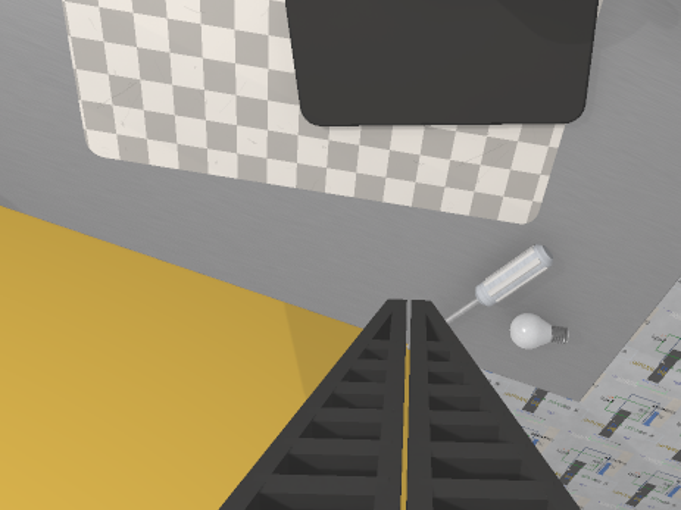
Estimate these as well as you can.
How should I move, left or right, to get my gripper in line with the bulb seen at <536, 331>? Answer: right
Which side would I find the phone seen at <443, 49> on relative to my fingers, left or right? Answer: right
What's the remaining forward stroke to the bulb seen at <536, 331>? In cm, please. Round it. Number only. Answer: 22
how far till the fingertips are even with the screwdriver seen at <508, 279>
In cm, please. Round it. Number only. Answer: 22
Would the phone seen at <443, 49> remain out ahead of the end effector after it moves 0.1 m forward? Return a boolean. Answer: true
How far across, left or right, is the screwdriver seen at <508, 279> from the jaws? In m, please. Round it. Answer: 0.06 right
